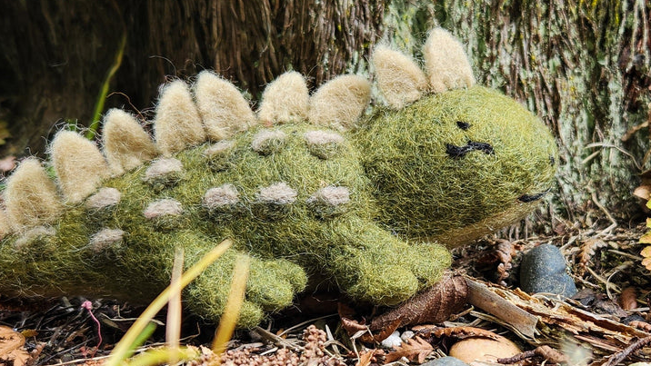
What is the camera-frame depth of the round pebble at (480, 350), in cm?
25.9
